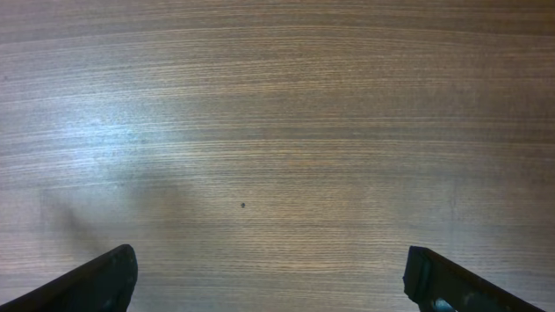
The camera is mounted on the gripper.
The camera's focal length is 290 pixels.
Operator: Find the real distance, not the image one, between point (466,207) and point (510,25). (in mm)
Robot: 210
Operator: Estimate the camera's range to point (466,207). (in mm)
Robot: 315
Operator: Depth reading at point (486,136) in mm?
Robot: 316
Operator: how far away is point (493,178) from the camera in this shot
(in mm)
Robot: 315
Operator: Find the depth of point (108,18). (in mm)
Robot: 343
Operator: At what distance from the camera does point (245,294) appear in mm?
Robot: 325
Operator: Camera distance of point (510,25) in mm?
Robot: 318
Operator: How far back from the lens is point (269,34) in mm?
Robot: 332
